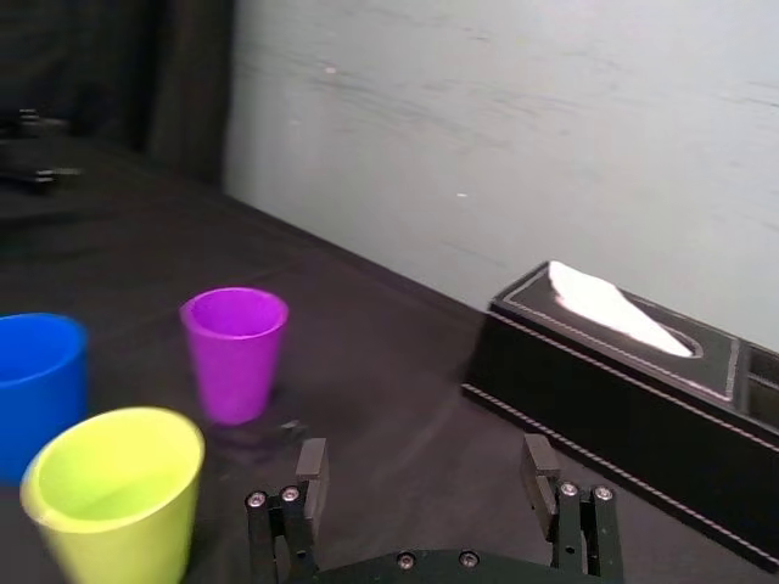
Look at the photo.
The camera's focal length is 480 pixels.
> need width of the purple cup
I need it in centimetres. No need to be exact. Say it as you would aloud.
Six centimetres
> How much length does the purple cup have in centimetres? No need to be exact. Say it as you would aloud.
Nine centimetres
